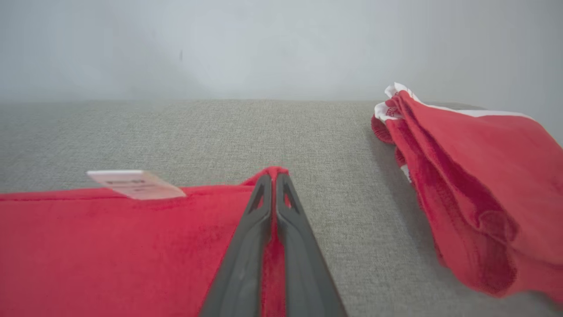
Prompt: Quick check: how far is the pale wall located at (281, 43) from the red hem located at (132, 246)? Give it in m. No need to be exact. Digits only.
Response: 0.34

Prompt: Quick check: how far is the spot at pixel (147, 36) from the spot at pixel (172, 117)? Give it in m. No need to be exact. Digits only.
Response: 0.21

Prompt: Quick check: how far is the spot at pixel (357, 272) from the spot at pixel (230, 23)? Give it in m. No need to be exact. Digits only.
Response: 0.36

Prompt: Quick check: how far is the spot at pixel (308, 139) from the spot at pixel (403, 145)? Give it in m. No need to be exact. Digits only.
Response: 0.08

Prompt: From the camera, how far is the pale wall located at (281, 43)? Give it in m. No need to be exact. Digits only.
Response: 0.34

Prompt: If I'm looking through this camera, how far away is the red hem located at (132, 246)? Give it in m. No need to be exact. Digits only.
Response: 0.13

Prompt: please estimate depth for the spot at pixel (218, 207)
Give it in m. No need to be exact. Digits only.
Response: 0.15

Prompt: Estimate depth: the spot at pixel (403, 145). Give it in m. No need to be exact. Digits only.
Response: 0.15

